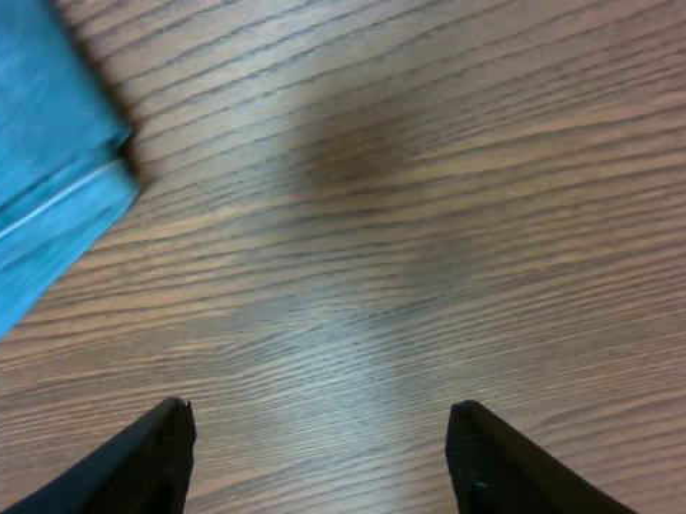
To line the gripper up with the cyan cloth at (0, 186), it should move one hundred fifty-three millimetres left and ten millimetres up.
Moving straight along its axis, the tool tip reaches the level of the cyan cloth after one hundred forty-one millimetres.
